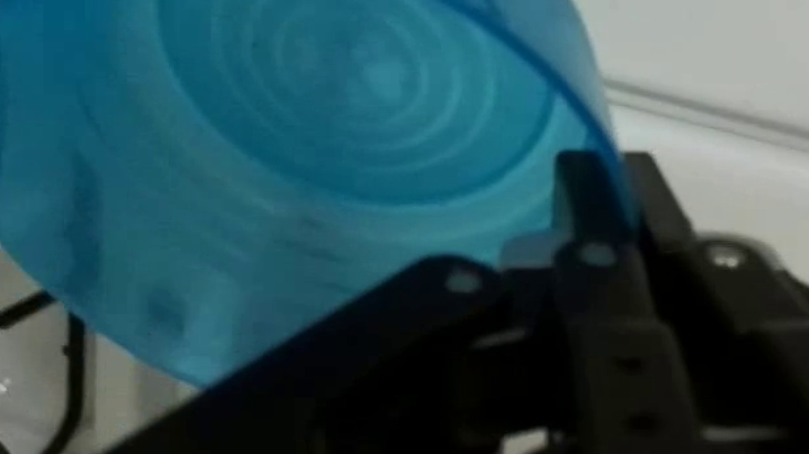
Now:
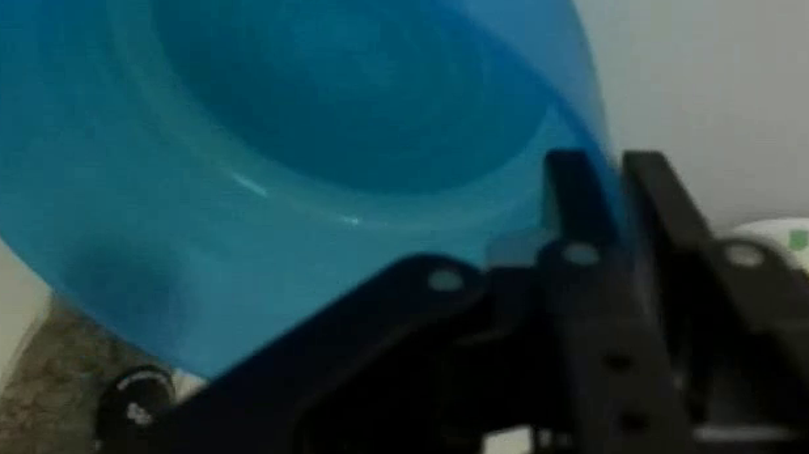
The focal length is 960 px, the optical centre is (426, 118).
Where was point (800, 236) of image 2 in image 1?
out of view
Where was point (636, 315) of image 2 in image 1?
on the gripper
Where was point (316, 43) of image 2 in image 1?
moved
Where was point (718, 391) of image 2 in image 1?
on the gripper
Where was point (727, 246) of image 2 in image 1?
on the gripper
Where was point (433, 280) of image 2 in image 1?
on the gripper
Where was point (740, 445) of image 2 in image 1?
on the gripper
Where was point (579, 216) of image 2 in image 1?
on the gripper
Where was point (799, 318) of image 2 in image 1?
on the gripper
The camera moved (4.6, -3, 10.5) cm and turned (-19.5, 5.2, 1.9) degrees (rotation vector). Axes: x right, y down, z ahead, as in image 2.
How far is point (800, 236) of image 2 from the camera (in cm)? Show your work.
Match in image 1: out of view, so can't triangulate
Estimated depth ≈ 21.9 cm
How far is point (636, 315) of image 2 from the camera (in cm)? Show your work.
Match in image 1: it moves with the camera, so can't triangulate
Estimated depth ≈ 10.8 cm
